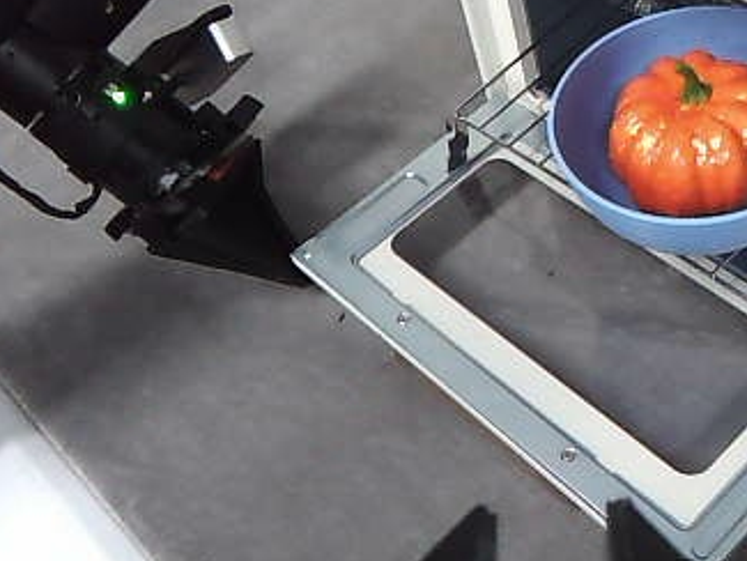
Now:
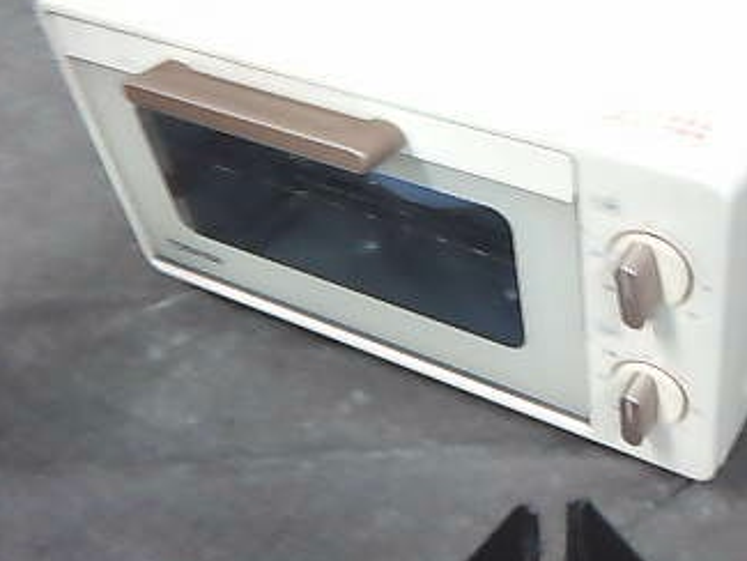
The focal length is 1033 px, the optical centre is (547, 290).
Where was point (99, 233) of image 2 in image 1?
[444, 58]
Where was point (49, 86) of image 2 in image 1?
out of view
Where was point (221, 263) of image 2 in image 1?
hidden
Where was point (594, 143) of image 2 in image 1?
out of view
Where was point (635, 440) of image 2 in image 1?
out of view
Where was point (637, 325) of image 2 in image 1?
out of view
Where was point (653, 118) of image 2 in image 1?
out of view
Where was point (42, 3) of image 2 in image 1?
out of view
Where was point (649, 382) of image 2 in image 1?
out of view
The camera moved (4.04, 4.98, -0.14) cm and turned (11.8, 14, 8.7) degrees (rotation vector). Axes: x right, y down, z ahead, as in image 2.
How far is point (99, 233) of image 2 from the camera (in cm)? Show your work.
Match in image 1: (444, 58)
Lens distortion: small
With the camera's turn undone = (444, 58) rotated by (-11.8, -14, -8.7) degrees = (163, 306)
Parallax in y = 306 − 233 = 73 px
Pixels from centre = 306 − 290 = 16 px
Depth = (focal length × move down − pixels from centre × move ahead) / parallax = (1033 × 4.98 − 16 × (-0.14)) / 73 = (5144.34 − (-2.24)) / 73 = 5146.58 / 73 = 70.5 cm
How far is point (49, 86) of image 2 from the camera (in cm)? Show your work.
Match in image 1: out of view, so can't triangulate
Depth ≈ 83.2 cm
